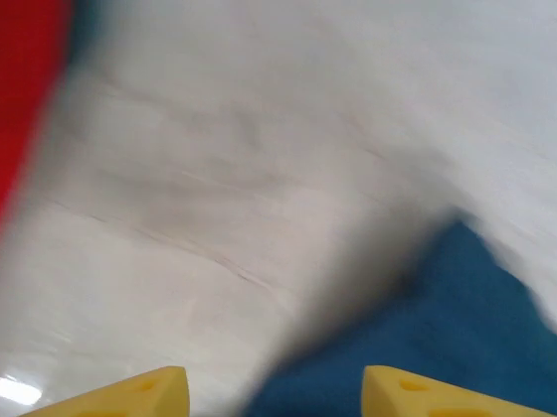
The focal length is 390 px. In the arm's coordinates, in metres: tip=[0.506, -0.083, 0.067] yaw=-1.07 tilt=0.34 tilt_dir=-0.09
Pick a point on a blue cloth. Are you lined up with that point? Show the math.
Blue cloth: at (437, 347)
Spot straight below the gripper: (250, 320)
Offset right in the image ≈ 0.063 m
Offset up in the image ≈ -0.010 m
Image right, in the arm's axes = (cos(yaw), sin(yaw)) = (cos(-1.07), sin(-1.07)) = (0.480, -0.877)
Image up, in the arm's axes = (-sin(yaw), cos(yaw)) = (0.877, 0.480)
Move = offset right × image right + offset up × image up = 0.063 × (0.480, -0.877) + (-0.010) × (0.877, 0.480) = (0.021, -0.060) m
Target = tip + move = (0.506, -0.083) + (0.021, -0.060) = (0.527, -0.143) m
Length of the move = √(0.021² + (-0.060)²) = 0.064 m
Lined up (within 0.02 m)? 0.064 ≥ 0.02, so no
